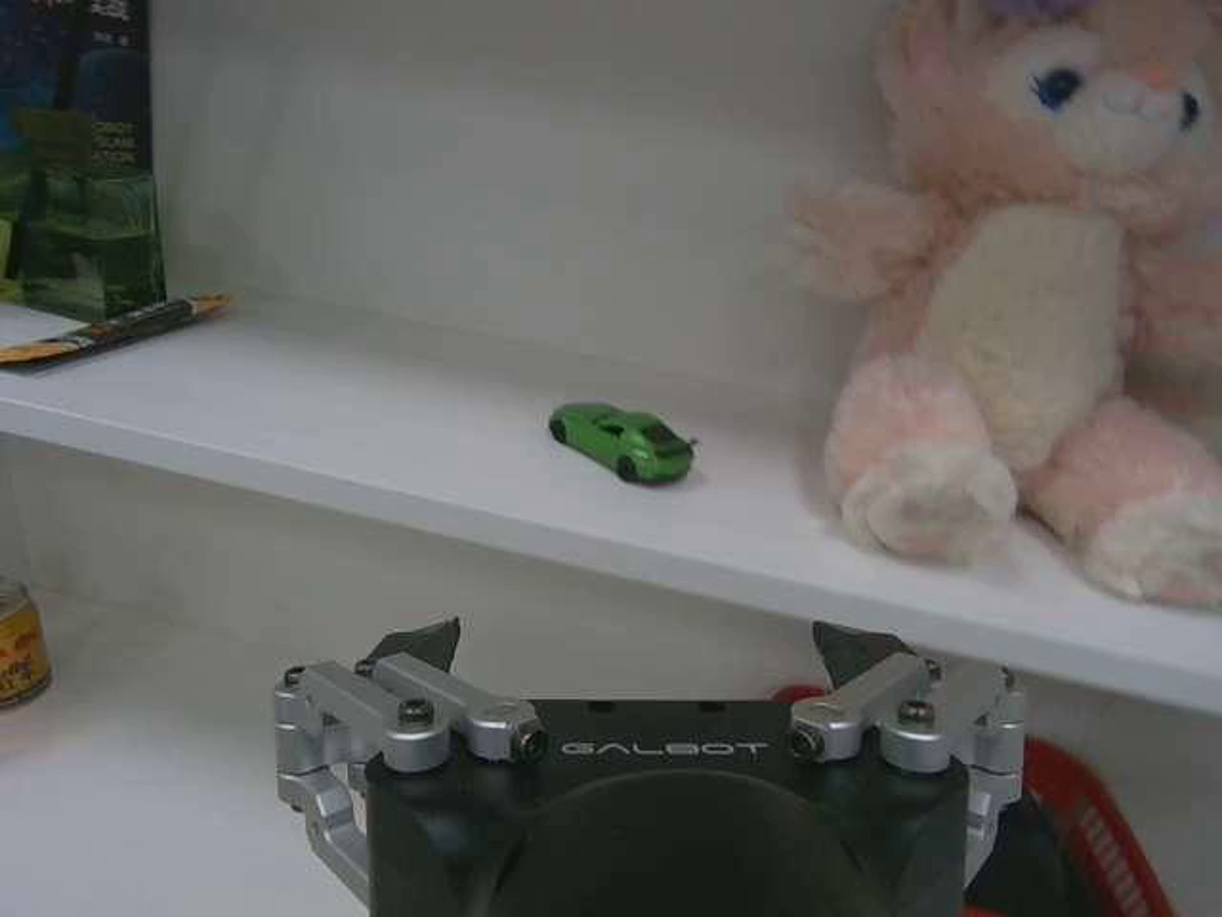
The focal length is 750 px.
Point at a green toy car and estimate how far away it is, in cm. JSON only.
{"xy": [625, 438], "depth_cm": 37.9}
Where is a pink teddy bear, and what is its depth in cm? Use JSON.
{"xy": [1011, 327], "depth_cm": 36.1}
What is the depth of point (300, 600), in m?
0.70
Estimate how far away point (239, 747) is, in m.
0.61
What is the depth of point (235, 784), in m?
0.57
